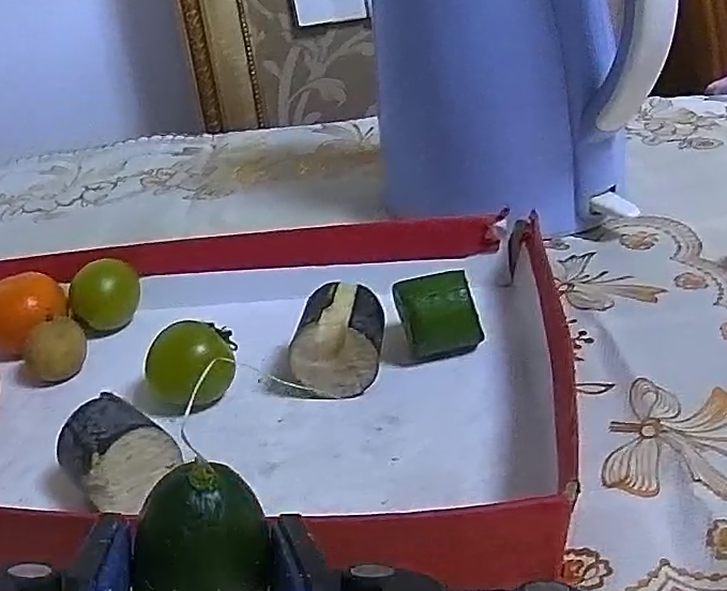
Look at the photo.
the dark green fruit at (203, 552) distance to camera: 12.3 centimetres.
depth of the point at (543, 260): 32.3 centimetres.
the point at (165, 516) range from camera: 12.5 centimetres.
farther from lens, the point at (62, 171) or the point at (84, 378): The point at (62, 171).
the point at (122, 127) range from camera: 100.2 centimetres.
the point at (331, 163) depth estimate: 58.1 centimetres.
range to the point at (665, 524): 23.3 centimetres.
